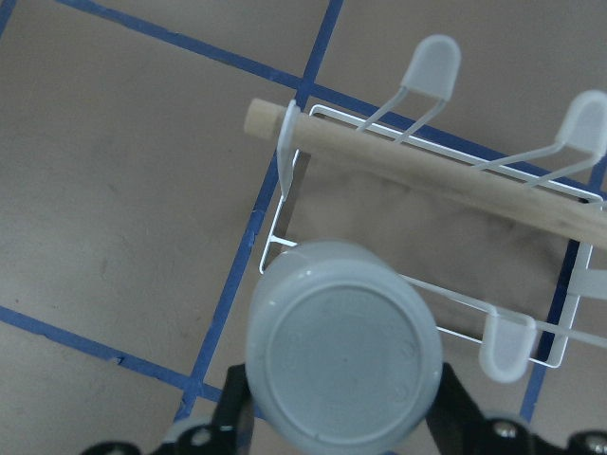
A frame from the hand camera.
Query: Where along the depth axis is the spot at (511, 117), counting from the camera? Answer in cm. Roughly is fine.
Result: Roughly 34cm.
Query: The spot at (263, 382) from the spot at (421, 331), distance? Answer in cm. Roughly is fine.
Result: Roughly 5cm.
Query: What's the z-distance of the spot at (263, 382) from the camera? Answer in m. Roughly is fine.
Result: Roughly 0.13m.
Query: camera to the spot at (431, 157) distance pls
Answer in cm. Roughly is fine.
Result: Roughly 16cm.
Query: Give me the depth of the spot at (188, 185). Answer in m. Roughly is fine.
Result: Roughly 0.33m.
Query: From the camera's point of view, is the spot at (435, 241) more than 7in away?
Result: Yes.
